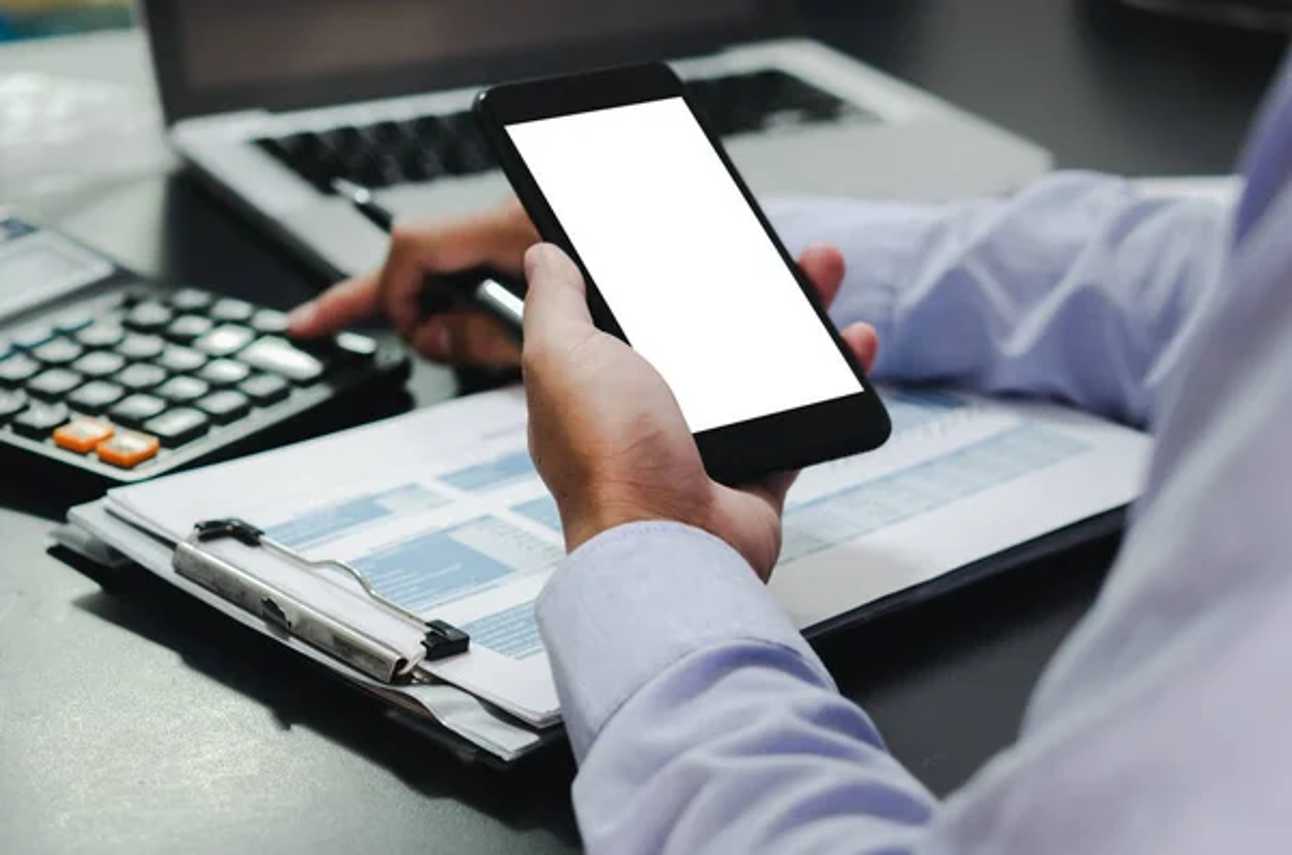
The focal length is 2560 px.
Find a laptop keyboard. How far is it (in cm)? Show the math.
Position in the image: (476, 156)
Endpoints: (265, 151), (877, 117)
Size in the image = √((877 - 265)² + (151 - 117)²) = 613 px
Real size ≈ 28.0 cm
Distance from the camera = focal length × real size / size in the image = 2560 × 28.0 / 613 = 116.9 cm
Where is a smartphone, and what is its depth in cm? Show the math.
Position in the image: (685, 265)
Endpoints: (539, 80), (832, 455)
Size in the image = √((832 - 539)² + (455 - 80)²) = 476 px
Real size ≈ 15.5 cm
Distance from the camera = focal length × real size / size in the image = 2560 × 15.5 / 476 = 83.4 cm
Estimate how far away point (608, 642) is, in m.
0.690
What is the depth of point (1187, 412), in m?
0.548
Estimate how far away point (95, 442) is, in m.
0.857
